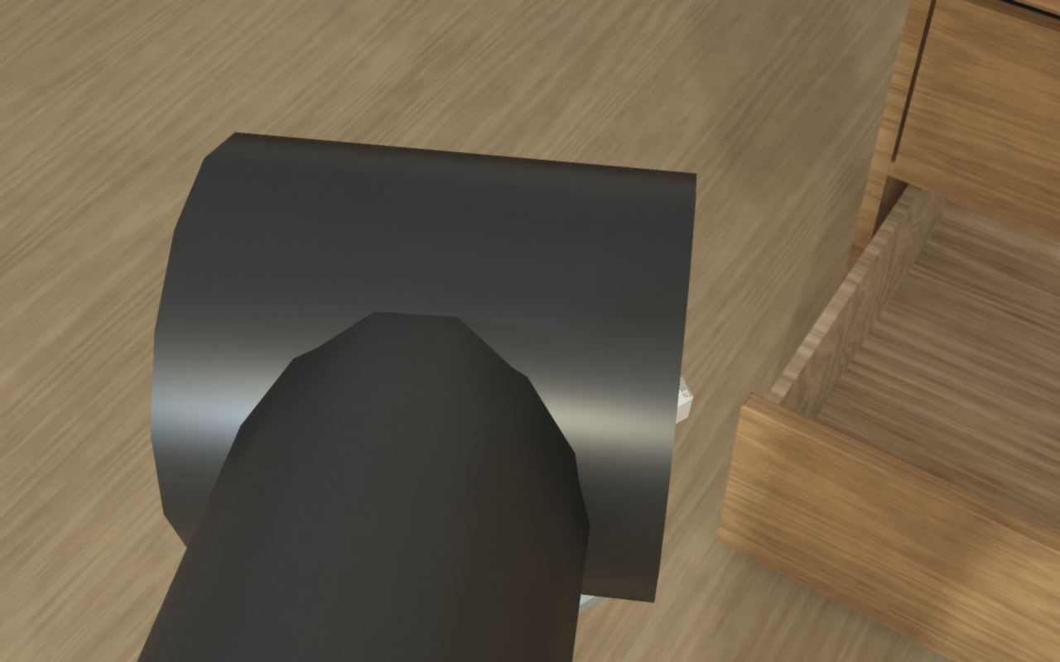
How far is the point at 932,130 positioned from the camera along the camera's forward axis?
0.790 meters

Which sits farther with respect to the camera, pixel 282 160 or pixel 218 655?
pixel 282 160

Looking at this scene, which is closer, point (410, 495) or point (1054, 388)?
point (410, 495)

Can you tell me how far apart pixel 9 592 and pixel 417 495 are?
0.649 metres

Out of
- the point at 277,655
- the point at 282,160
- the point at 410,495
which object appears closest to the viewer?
the point at 277,655

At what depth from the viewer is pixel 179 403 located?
278 mm

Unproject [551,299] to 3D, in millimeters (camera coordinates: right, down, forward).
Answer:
(4, -6, 274)

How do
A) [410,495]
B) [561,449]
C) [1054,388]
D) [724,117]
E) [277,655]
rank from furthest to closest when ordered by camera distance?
[724,117] → [1054,388] → [561,449] → [410,495] → [277,655]

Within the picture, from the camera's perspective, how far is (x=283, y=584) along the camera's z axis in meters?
0.219

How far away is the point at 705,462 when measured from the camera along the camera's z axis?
2.864ft

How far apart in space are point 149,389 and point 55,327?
3.51 inches

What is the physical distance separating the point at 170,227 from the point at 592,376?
31.11 inches

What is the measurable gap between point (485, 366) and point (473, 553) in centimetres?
4.6

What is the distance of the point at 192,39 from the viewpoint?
1.155 metres

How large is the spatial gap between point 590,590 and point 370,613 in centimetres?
9.5

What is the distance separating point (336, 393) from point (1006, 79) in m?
0.580

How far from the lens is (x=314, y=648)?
209mm

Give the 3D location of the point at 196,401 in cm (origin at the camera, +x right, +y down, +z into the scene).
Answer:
(-6.5, 1.4, 27.8)

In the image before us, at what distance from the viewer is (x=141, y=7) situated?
118.3cm

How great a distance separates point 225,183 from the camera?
0.291 metres

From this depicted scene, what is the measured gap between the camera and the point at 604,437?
0.271 meters

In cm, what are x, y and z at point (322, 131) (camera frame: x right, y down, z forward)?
(-15.7, -15.1, 107.9)

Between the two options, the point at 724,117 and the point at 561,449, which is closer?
the point at 561,449
